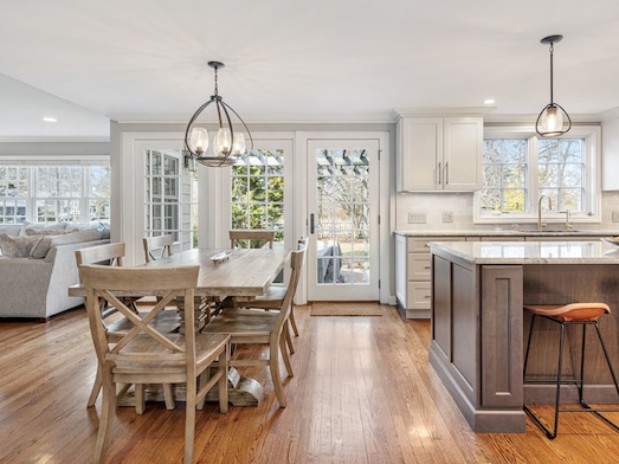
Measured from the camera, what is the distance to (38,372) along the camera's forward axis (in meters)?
2.91

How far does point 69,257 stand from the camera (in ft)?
14.9

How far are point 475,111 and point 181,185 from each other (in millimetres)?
3438

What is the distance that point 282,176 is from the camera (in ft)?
16.5

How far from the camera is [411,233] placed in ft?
14.1

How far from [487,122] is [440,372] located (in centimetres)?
326

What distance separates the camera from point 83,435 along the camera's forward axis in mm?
2067

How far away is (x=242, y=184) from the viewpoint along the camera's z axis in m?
5.05

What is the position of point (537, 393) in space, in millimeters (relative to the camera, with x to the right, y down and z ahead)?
(1256, 888, 2261)

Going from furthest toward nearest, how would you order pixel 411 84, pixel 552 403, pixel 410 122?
pixel 410 122 > pixel 411 84 > pixel 552 403

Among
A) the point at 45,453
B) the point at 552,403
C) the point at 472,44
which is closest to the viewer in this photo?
the point at 45,453

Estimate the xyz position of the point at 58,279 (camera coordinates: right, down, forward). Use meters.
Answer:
(-2.52, 0.48, 4.39)

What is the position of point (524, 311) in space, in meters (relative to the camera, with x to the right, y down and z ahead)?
(1.17, 0.43, 2.24)

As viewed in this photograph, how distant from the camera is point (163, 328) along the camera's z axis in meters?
2.41

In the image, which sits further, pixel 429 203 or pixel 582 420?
pixel 429 203

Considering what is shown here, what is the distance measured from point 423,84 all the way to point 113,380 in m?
3.25

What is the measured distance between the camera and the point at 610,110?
4.48 m

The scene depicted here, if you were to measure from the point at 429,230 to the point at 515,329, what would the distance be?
9.45 feet

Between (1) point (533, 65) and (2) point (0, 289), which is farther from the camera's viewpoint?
(2) point (0, 289)

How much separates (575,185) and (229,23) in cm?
434

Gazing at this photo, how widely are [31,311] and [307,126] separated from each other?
3.41 metres

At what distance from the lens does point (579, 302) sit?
2252 millimetres

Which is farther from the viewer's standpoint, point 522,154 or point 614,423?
point 522,154
